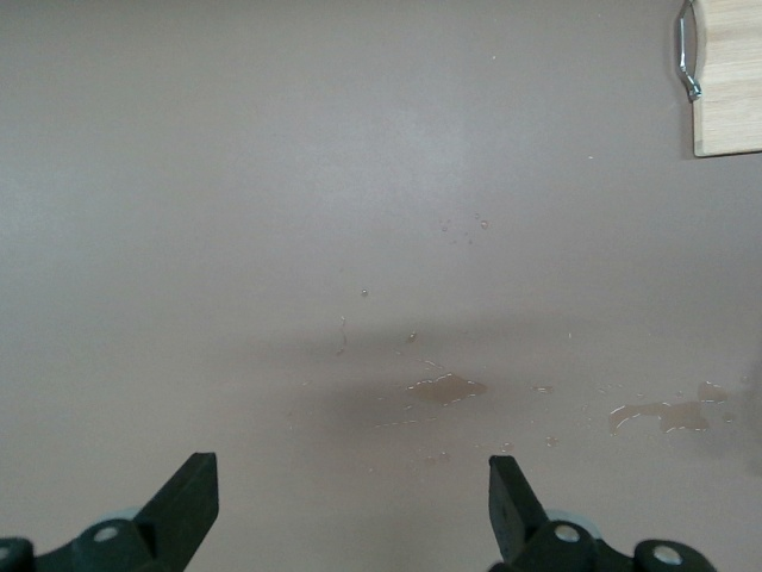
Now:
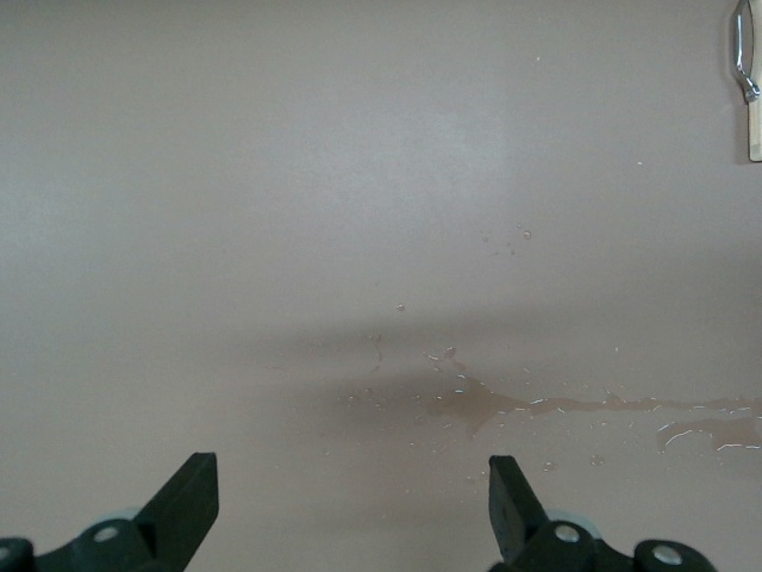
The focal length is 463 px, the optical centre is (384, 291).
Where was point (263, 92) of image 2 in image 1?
[234, 87]
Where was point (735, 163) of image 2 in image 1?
[681, 159]
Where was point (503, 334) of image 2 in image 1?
[461, 319]
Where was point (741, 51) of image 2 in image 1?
[684, 53]
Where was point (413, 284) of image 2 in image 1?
[376, 271]
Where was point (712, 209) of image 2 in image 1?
[660, 201]
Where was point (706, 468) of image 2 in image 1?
[655, 450]
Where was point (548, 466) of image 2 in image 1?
[505, 447]
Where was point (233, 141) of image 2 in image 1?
[206, 133]
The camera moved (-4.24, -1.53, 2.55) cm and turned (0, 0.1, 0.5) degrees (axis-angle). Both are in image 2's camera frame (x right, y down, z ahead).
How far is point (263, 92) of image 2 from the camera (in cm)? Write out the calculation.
Match in image 1: (234, 87)
Lens distortion: small
Corrected for the turn = (234, 87) rotated by (0, -0.1, -0.5) degrees = (231, 88)
Parallax in x = 231 - 263 = -32 px
Pixels from centre = 231 - 384 = -153 px
Depth = (focal length * move right - pixels from centre * move ahead) / parallax = (463 * (-4.24) - (-153) * 2.55) / (-32) = (-1963.12 - (-390.15)) / (-32) = -1572.97 / (-32) = 49.2 cm
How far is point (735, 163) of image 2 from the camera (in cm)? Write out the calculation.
Match in image 1: (681, 159)
Lens distortion: small
Corrected for the turn = (681, 159) rotated by (0, -0.1, -0.5) degrees = (679, 157)
Parallax in x = 679 - 735 = -56 px
Pixels from centre = 679 - 384 = 295 px
Depth = (focal length * move right - pixels from centre * move ahead) / parallax = (463 * (-4.24) - 295 * 2.55) / (-56) = (-1963.12 - 752.25) / (-56) = -2715.37 / (-56) = 48.5 cm
